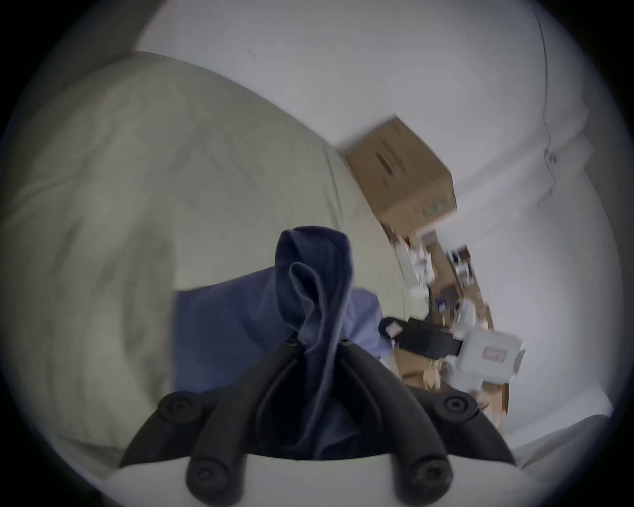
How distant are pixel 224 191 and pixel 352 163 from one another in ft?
3.419

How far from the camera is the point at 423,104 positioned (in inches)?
35.00

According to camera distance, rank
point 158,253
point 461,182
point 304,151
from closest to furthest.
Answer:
point 158,253 < point 304,151 < point 461,182

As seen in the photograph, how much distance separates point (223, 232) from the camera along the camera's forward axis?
27.0 centimetres

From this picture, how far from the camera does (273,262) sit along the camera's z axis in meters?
0.317

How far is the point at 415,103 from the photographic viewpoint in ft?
2.907

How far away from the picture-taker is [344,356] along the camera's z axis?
7.9 centimetres

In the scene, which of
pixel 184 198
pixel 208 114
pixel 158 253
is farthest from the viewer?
pixel 208 114

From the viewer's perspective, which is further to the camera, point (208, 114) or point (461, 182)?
point (461, 182)

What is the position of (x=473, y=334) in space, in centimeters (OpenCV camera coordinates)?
(20.5, 10.5, 17.6)

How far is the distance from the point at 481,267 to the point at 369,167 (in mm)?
2443

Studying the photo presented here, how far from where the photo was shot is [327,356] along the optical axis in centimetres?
8.2

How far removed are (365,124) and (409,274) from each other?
39.18 inches

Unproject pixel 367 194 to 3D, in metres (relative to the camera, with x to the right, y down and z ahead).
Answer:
(0.291, -0.346, 1.028)

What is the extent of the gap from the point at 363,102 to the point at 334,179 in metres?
0.634

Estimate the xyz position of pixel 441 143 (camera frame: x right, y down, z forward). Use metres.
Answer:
(1.113, -0.992, 1.245)

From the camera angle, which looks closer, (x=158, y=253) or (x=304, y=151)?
(x=158, y=253)

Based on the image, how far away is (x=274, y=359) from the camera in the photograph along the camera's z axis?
0.075 meters

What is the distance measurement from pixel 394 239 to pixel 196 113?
1.122 m

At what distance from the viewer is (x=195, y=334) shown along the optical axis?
0.531ft

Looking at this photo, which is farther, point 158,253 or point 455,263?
point 455,263

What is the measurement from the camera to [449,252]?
94.35 inches

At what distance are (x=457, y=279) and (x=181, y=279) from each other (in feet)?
9.213
